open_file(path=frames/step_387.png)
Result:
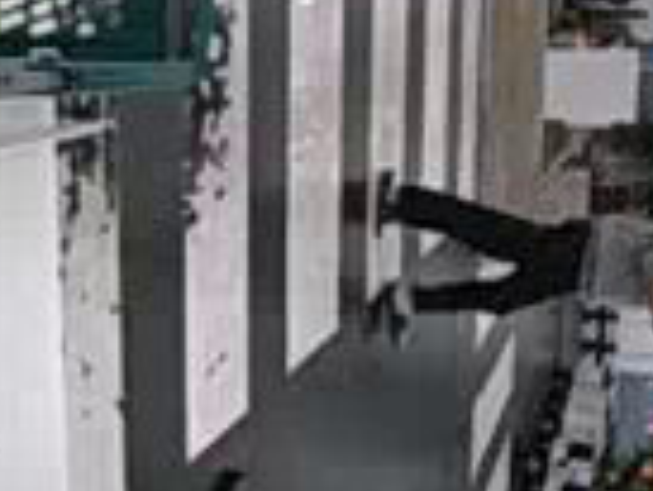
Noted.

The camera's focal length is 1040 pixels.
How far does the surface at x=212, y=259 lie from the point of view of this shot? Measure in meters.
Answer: 2.76 meters
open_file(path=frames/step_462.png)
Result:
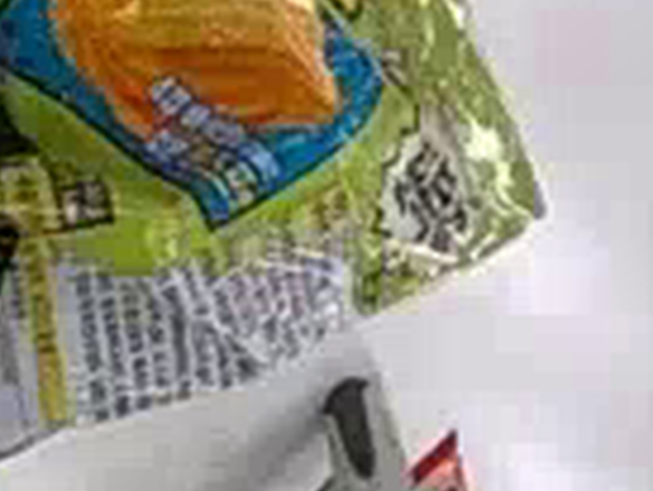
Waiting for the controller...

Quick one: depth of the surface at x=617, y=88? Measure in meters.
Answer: 0.54 meters
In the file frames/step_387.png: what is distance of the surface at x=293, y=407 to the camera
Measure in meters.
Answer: 3.49 meters
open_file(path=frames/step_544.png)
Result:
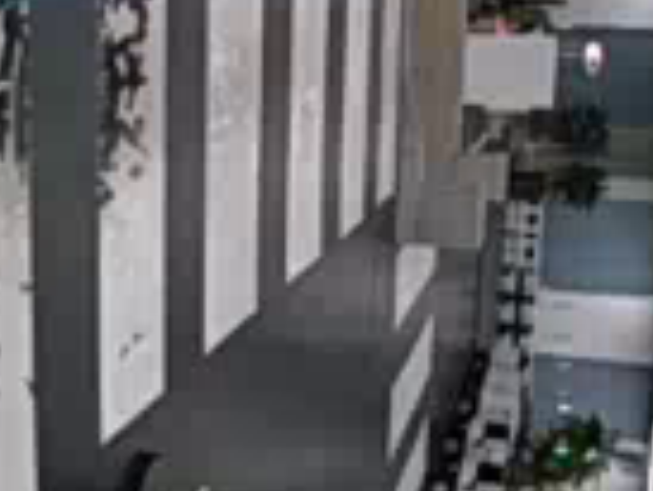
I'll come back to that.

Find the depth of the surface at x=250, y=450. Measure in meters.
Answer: 3.98 meters
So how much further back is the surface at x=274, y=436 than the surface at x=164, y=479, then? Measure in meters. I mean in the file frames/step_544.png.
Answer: 1.24 meters
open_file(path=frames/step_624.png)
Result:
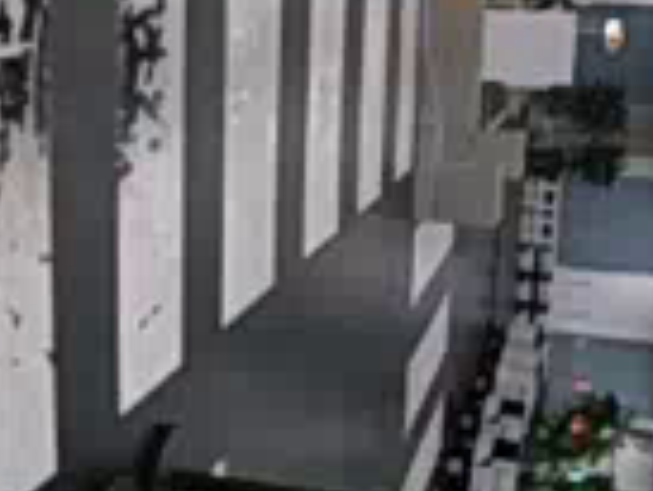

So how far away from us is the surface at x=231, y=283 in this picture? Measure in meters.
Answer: 3.44 meters
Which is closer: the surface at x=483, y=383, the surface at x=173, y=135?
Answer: The surface at x=173, y=135
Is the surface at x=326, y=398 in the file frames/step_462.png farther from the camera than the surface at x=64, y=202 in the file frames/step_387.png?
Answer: No
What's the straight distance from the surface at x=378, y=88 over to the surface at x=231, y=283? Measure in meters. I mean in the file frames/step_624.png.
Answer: 2.21 meters
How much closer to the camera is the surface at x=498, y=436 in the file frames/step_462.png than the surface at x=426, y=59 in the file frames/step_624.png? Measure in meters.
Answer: 5.89 meters
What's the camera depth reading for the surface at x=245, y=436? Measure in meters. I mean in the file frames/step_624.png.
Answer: 3.76 meters
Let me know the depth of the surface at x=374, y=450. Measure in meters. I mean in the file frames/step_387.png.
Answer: 4.57 meters
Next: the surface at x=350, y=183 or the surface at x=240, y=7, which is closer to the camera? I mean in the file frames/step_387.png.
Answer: The surface at x=240, y=7
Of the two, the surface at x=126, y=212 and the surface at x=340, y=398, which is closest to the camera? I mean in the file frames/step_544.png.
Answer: The surface at x=126, y=212
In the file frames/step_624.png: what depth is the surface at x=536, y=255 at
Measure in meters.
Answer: 15.09 meters
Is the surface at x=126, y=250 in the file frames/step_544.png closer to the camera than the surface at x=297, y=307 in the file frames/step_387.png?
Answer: Yes
